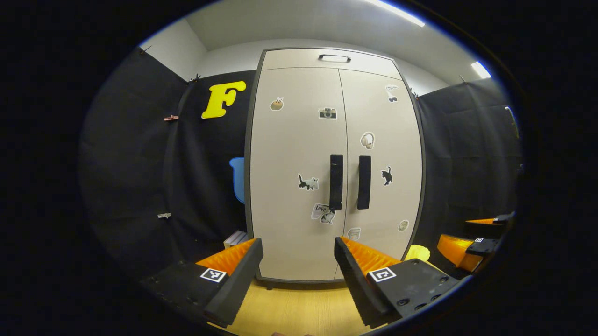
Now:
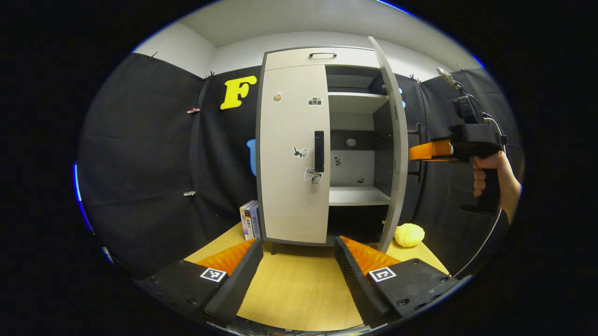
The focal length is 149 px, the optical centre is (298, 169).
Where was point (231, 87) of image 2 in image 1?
[216, 92]
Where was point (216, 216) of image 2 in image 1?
[196, 241]
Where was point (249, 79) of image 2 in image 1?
[237, 84]
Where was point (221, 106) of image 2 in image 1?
[203, 115]
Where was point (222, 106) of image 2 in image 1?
[203, 115]
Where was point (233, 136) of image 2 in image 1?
[214, 151]
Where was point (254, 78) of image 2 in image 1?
[244, 84]
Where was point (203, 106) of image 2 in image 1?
[182, 114]
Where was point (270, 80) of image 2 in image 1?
[268, 82]
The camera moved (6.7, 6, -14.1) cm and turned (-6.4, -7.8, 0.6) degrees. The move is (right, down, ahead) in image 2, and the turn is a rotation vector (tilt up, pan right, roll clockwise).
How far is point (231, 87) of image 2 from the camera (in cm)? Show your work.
Same point in image 1: (216, 92)
Lens distortion: too large to triangulate
Depth: about 93.1 cm
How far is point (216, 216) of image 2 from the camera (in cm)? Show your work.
Same point in image 1: (196, 241)
Lens distortion: too large to triangulate
Depth: about 103.7 cm
